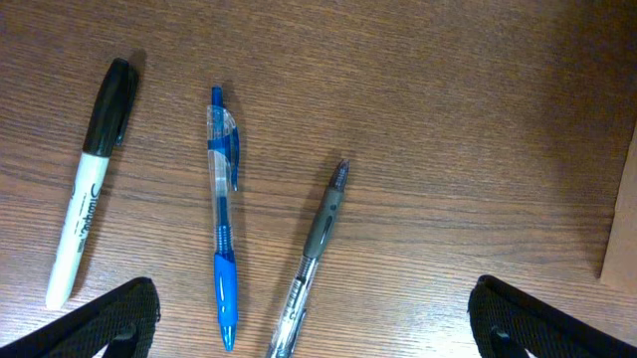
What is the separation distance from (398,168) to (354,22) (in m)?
0.086

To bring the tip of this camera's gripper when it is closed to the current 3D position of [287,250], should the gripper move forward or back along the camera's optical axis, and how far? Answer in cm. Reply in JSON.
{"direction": "forward", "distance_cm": 8.9}

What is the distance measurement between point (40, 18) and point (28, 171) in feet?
0.263

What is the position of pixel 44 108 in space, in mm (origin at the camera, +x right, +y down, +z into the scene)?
(-146, -38, 169)

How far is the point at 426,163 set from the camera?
0.616 ft

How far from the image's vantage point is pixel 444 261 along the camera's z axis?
19.3cm

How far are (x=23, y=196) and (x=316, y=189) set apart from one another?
157mm

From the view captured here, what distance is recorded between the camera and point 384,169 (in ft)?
0.610

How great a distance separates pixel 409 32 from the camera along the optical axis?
182 millimetres

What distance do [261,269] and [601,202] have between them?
0.212 m

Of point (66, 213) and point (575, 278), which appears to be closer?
point (66, 213)

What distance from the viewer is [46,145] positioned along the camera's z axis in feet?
0.558

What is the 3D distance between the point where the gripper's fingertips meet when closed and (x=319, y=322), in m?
0.107

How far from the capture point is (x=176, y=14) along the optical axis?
0.171 meters

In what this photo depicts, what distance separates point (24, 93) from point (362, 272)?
0.207 m

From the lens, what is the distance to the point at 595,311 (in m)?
0.204

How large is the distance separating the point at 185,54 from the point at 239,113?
0.042 meters

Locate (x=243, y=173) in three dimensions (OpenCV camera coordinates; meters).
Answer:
(-0.042, -0.004, 0.180)

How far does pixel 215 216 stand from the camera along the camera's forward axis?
6.82 inches

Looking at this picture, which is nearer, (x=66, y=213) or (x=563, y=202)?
(x=66, y=213)

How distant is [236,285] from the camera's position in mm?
176

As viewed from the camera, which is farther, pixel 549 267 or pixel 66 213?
pixel 549 267

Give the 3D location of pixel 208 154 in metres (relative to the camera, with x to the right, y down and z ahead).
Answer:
(-0.058, -0.013, 0.170)

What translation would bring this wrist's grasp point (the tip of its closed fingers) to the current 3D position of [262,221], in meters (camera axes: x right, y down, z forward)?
(-0.031, -0.010, 0.087)

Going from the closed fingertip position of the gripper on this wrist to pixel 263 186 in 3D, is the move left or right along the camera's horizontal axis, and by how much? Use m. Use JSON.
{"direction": "left", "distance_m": 0.031}
